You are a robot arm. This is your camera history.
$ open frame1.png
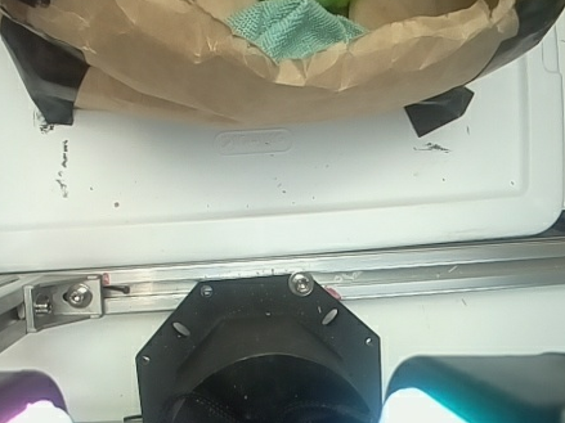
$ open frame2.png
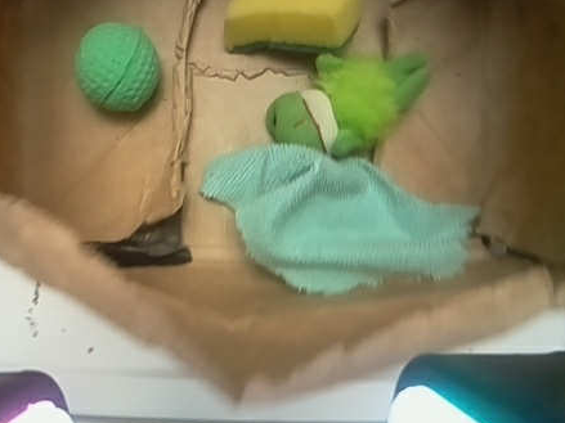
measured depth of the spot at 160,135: 24 cm
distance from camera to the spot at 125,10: 23 cm
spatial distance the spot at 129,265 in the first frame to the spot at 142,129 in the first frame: 9 cm
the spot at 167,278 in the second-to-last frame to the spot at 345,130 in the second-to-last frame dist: 16 cm
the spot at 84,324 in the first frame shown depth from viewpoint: 28 cm
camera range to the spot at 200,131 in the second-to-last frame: 29 cm
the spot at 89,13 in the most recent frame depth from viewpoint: 23 cm
